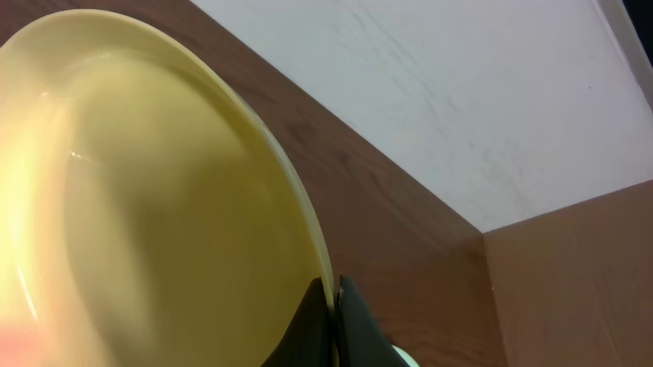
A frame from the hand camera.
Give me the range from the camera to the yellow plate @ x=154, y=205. 12.3 centimetres
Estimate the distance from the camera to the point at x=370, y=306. 43.5 centimetres
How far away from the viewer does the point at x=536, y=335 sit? 58.0 centimetres
